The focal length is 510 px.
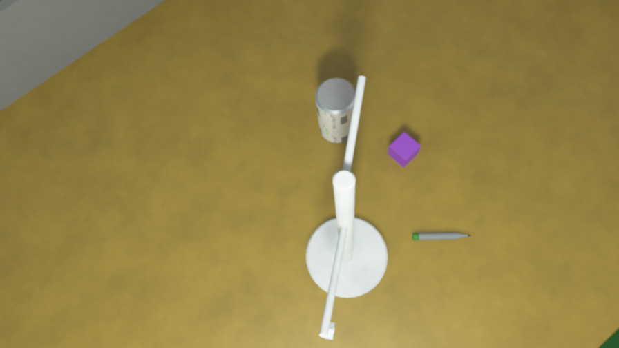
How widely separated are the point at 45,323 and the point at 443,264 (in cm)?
66.1

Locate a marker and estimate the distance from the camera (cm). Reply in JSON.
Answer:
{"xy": [438, 236], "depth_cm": 82.3}

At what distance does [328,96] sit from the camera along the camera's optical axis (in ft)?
2.628

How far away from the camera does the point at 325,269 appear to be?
2.678 feet

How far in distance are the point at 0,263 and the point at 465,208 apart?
0.803 m

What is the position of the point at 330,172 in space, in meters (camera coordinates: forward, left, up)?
(0.887, -0.037, 0.003)

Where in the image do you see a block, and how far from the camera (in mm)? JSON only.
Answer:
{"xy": [403, 149], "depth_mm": 851}

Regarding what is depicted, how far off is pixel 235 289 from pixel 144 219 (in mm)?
209

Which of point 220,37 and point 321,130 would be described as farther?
point 220,37

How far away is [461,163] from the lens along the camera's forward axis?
875 millimetres

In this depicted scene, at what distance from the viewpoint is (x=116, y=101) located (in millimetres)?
969

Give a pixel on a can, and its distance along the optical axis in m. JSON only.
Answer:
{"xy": [335, 108], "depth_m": 0.793}

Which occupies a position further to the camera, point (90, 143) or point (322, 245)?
point (90, 143)

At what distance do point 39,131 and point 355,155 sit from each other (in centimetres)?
59.8

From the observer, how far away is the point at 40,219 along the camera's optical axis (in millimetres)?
898

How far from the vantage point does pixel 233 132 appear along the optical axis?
928 mm

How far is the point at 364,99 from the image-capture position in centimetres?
93.0

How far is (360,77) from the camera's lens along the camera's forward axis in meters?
0.514

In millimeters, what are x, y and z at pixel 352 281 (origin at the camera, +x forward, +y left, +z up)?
(807, -69, -171)
